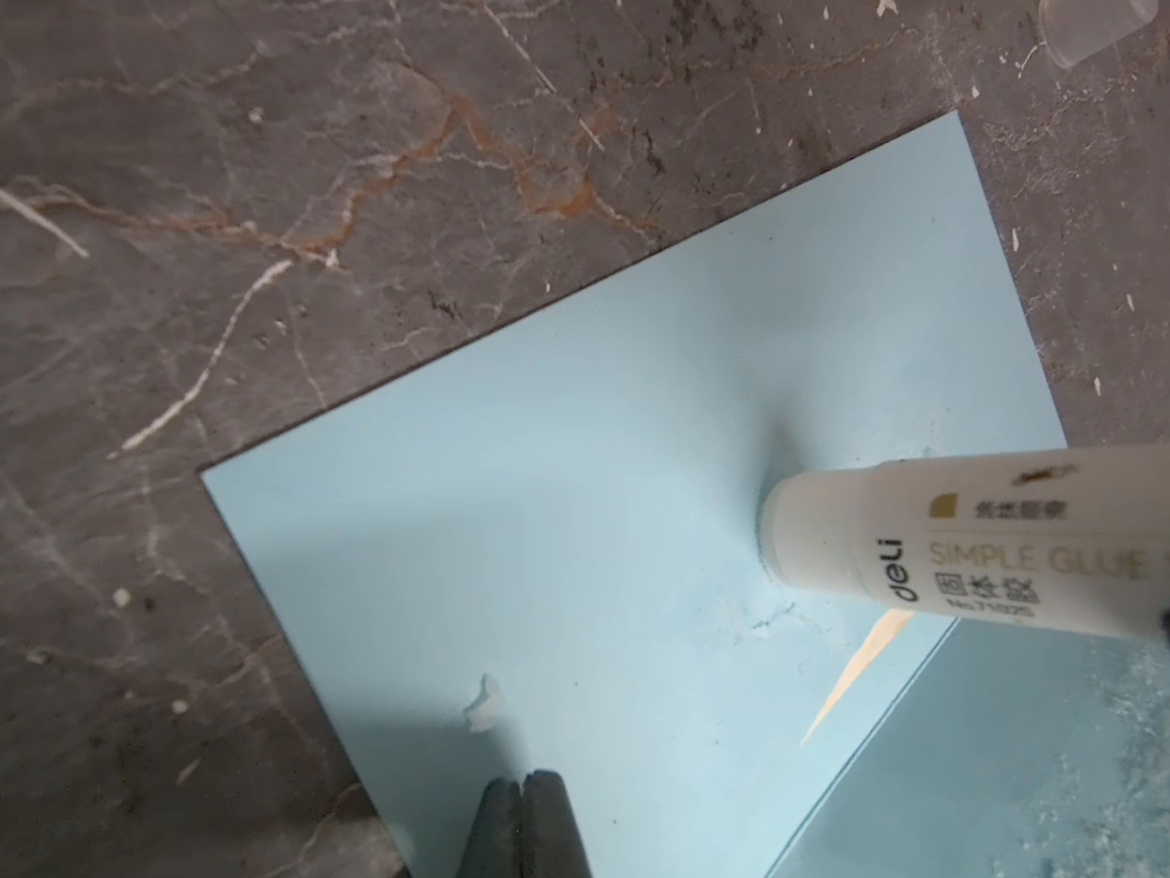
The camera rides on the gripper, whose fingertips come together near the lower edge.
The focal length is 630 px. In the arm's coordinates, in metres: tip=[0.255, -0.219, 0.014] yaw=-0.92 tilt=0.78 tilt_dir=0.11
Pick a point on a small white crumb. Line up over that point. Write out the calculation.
Small white crumb: pixel (481, 708)
Where the gripper would land: (505, 815)
Error right in the image ~ -0.004 m
Error up in the image ~ 0.016 m
Image right, in the arm's axes = (cos(yaw), sin(yaw)) = (cos(-0.92), sin(-0.92)) = (0.606, -0.796)
Image up, in the arm's axes = (-sin(yaw), cos(yaw)) = (0.796, 0.606)
Move = error right * image right + error up * image up = -0.004 * (0.606, -0.796) + 0.016 * (0.796, 0.606) = (0.010, 0.013) m
New position = tip + move = (0.255, -0.219) + (0.010, 0.013) = (0.265, -0.206) m
Length of the move = sqrt(0.010**2 + 0.013**2) = 0.016 m
Lined up before the move (within 0.02 m)? 0.016 < 0.02, so yes
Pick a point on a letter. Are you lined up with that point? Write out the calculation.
Letter: pixel (855, 675)
Where the gripper would land: (505, 815)
Error right in the image ~ 0.085 m
Error up in the image ~ 0.014 m
Image right, in the arm's axes = (cos(yaw), sin(yaw)) = (cos(-0.92), sin(-0.92)) = (0.606, -0.796)
Image up, in the arm's axes = (-sin(yaw), cos(yaw)) = (0.796, 0.606)
Move = error right * image right + error up * image up = 0.085 * (0.606, -0.796) + 0.014 * (0.796, 0.606) = (0.063, -0.059) m
New position = tip + move = (0.255, -0.219) + (0.063, -0.059) = (0.318, -0.278) m
Length of the move = sqrt(0.063**2 + (-0.059)**2) = 0.086 m
Lined up (within 0.02 m)? 0.086 >= 0.02, so no
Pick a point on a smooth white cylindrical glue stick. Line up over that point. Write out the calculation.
Smooth white cylindrical glue stick: pixel (991, 552)
Where the gripper would land: (505, 815)
Error right in the image ~ 0.057 m
Error up in the image ~ 0.037 m
Image right, in the arm's axes = (cos(yaw), sin(yaw)) = (cos(-0.92), sin(-0.92)) = (0.606, -0.796)
Image up, in the arm's axes = (-sin(yaw), cos(yaw)) = (0.796, 0.606)
Move = error right * image right + error up * image up = 0.057 * (0.606, -0.796) + 0.037 * (0.796, 0.606) = (0.064, -0.023) m
New position = tip + move = (0.255, -0.219) + (0.064, -0.023) = (0.319, -0.242) m
Length of the move = sqrt(0.064**2 + (-0.023)**2) = 0.068 m
Lined up before the move (within 0.02 m)? 0.068 >= 0.02, so no
